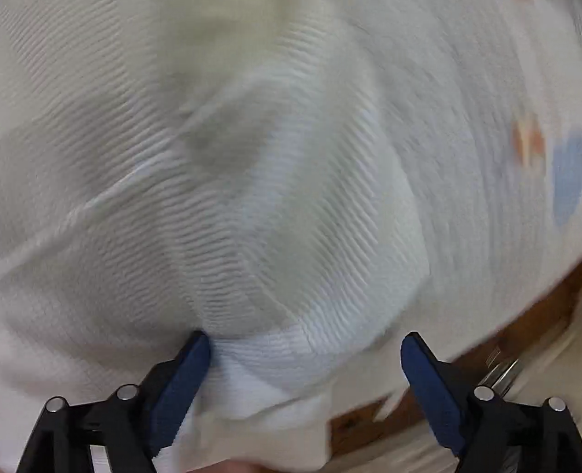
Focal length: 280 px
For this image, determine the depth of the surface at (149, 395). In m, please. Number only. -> 0.064
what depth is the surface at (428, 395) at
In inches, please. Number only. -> 2.9
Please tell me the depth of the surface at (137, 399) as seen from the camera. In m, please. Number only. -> 0.061
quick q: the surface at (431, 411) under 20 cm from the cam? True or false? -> True
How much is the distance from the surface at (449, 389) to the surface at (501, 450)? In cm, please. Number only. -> 2.8
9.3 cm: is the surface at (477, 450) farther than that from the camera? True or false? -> False
